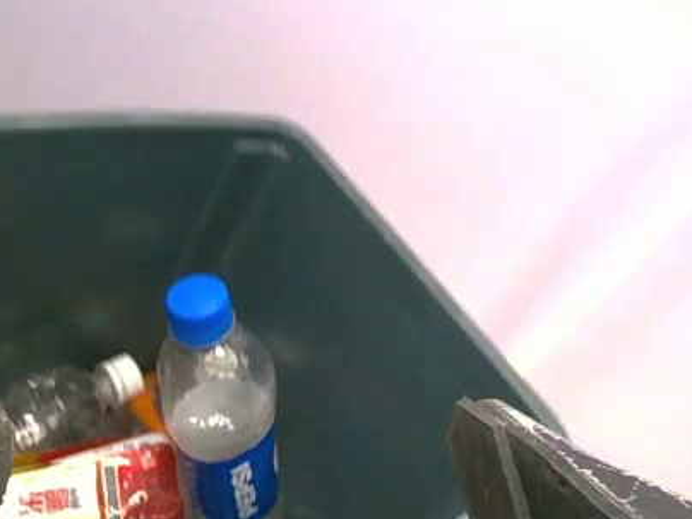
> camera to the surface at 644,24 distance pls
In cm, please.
I'd estimate 58.8 centimeters.
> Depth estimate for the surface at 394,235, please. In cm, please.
Estimated at 42.5 centimeters.
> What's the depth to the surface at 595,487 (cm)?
Close to 9.8 centimeters.
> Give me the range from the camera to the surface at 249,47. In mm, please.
Depth: 601 millimeters.
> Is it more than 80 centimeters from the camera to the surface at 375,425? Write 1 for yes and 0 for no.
0
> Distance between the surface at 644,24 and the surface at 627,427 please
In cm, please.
Best guess: 47.0 centimeters.
